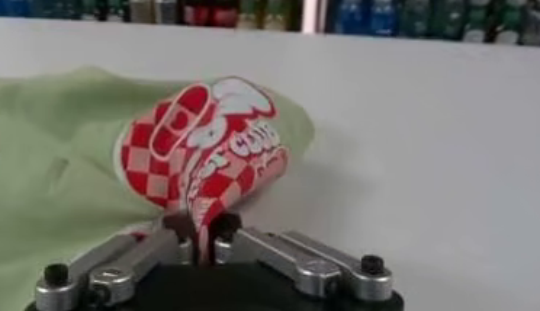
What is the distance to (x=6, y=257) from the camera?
0.230 metres

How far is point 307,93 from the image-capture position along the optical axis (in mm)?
337

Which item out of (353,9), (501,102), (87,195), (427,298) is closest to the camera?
(427,298)

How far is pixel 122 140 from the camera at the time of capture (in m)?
0.256

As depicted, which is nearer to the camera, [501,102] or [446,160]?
[446,160]

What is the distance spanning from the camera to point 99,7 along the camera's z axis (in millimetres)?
1276

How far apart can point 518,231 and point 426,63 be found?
17.5 cm

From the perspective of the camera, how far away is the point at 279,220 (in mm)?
245

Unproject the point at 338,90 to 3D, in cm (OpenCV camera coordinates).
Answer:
(4.7, -4.5, 34.0)

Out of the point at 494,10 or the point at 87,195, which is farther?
the point at 494,10

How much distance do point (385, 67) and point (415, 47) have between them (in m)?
0.048

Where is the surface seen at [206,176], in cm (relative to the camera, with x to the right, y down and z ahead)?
(-3.2, 1.0, 23.6)

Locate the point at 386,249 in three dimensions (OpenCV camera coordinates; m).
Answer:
(0.052, 0.042, 0.226)

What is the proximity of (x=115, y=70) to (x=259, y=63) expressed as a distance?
110 mm

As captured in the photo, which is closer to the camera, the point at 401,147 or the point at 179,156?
the point at 179,156

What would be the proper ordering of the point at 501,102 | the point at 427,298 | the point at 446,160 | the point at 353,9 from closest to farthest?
the point at 427,298, the point at 446,160, the point at 501,102, the point at 353,9

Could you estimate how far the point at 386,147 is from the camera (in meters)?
0.289

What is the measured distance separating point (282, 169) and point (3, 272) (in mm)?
151

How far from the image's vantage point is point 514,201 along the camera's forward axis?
257 millimetres

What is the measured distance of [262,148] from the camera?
0.241m

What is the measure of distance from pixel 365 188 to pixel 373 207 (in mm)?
14

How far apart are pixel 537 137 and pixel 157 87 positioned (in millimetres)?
230

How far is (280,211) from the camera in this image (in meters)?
0.243
